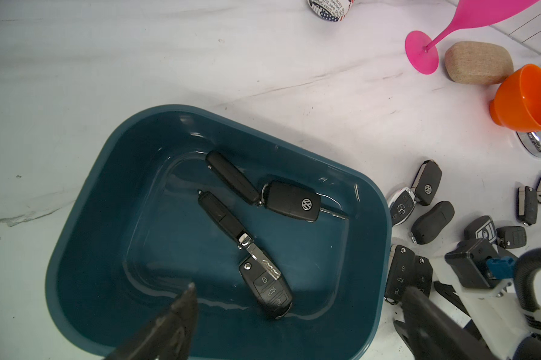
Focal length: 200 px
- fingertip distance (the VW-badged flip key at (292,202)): 5.0in
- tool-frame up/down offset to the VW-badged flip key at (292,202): 1.2in down
